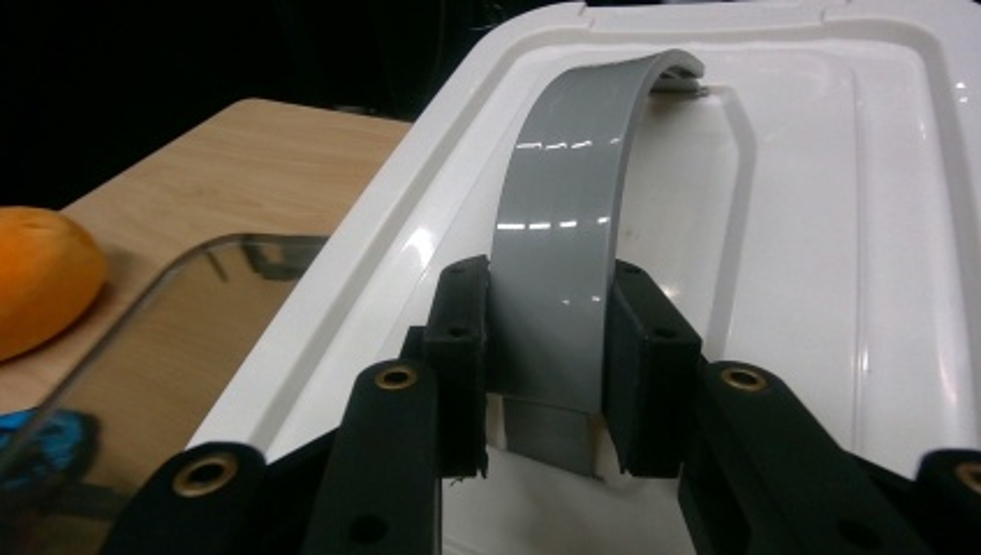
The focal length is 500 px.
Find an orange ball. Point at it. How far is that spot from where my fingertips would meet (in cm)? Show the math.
Where the fingertips would meet: pixel (529, 306), depth ~ 11.2 cm
Orange ball: pixel (52, 260), depth ~ 38.3 cm
Forward = object depth - fingertip depth = 38.3 - 11.2 = 27.1 cm
Right of the fingertips ~ -34.5 cm
Down from the fingertips ~ -1.9 cm
Straight-line distance = sqrt(forward**2 + right**2 + down**2) = sqrt(27.1**2 + (-34.5)**2 + (-1.9)**2) = 43.9 cm
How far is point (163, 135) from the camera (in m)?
1.008
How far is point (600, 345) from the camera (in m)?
0.087
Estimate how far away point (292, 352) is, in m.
0.126
